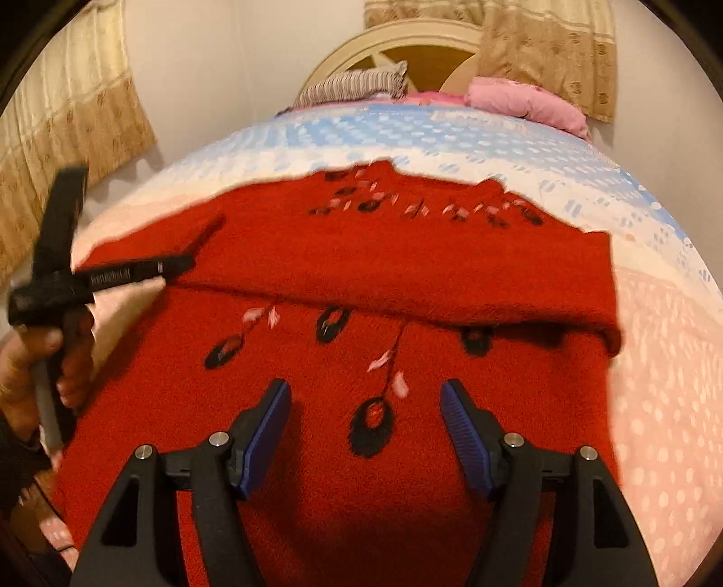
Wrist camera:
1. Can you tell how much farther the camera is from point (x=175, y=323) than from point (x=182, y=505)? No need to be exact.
8 centimeters
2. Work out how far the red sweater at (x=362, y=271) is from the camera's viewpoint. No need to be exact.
18 centimeters
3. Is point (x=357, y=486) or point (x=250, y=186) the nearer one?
point (x=357, y=486)
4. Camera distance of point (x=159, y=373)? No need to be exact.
14 centimeters
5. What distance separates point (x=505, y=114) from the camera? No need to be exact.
81 centimeters
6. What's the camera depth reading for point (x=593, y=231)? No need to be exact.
23 centimeters
